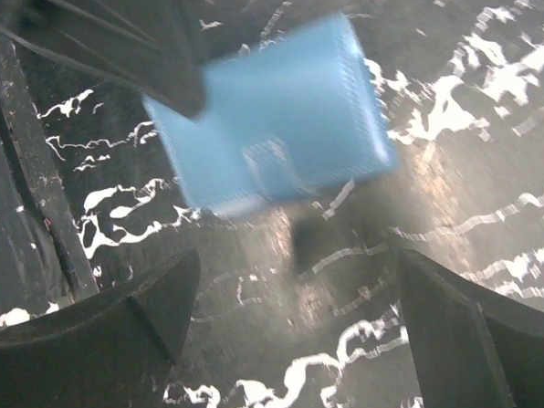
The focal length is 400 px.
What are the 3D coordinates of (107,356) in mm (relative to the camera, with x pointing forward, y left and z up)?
(82, 33, -31)

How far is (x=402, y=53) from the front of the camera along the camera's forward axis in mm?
213

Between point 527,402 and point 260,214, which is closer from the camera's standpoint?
point 527,402

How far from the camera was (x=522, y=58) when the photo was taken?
0.644 ft

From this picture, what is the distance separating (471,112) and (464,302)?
151 millimetres

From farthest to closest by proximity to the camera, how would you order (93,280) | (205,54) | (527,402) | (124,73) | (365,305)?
(93,280)
(205,54)
(365,305)
(124,73)
(527,402)

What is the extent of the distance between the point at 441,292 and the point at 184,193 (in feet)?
0.447

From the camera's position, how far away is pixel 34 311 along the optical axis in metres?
0.284

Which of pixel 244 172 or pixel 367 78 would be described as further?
pixel 244 172

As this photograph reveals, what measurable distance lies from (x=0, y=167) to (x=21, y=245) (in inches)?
2.25

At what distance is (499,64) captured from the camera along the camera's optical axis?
0.654 ft

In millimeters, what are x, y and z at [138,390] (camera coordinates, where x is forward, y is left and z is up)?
(96, 32, -45)

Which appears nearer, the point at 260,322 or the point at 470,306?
the point at 470,306

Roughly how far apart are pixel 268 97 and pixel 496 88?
0.123 meters

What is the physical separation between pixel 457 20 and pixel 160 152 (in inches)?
7.39

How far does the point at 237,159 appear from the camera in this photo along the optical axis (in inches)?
7.33

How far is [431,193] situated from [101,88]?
0.703 ft

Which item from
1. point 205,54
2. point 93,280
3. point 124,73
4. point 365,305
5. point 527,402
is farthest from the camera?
point 93,280

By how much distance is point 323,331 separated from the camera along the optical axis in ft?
0.744

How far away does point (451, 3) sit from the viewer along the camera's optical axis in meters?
0.205

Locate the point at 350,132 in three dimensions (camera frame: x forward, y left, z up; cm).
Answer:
(16.6, -3.4, 3.0)

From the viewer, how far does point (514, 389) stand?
0.211 feet

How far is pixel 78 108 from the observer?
0.878ft
